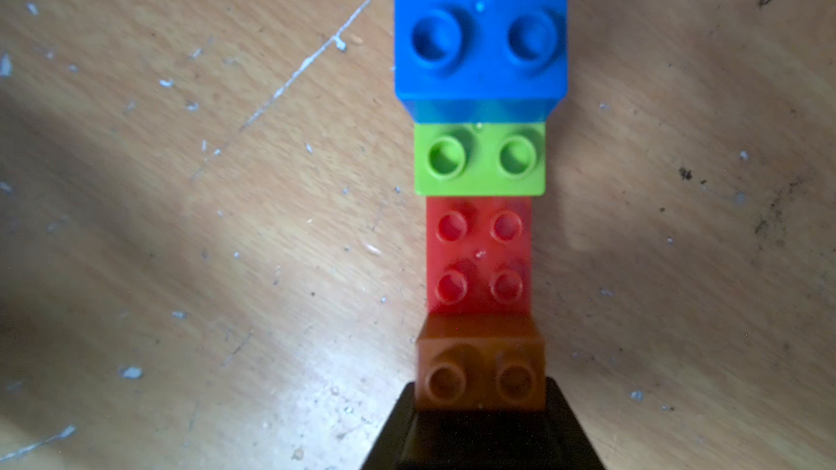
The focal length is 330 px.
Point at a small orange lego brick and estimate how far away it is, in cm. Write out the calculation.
Pixel: (480, 355)
Endpoints: (418, 361), (545, 362)
Size in pixels = √((545 - 418)² + (362 - 361)²) = 127 px
True size ≈ 2.9 cm
Depth = focal length · true size / size in pixels = 330 · 2.9 / 127 = 7.5 cm
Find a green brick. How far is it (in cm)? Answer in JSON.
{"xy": [471, 158], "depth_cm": 7.8}
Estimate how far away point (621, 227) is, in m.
0.121
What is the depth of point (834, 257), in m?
0.123
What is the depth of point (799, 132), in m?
0.123
